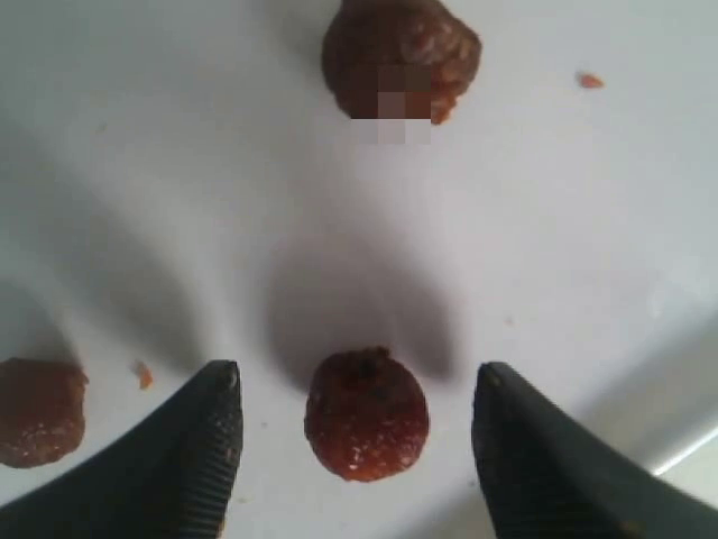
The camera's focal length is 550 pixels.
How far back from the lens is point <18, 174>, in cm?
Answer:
12.3 cm
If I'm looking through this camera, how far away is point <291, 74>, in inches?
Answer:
4.7 in
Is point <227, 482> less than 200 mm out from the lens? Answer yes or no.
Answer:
yes
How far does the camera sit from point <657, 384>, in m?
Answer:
0.131 m
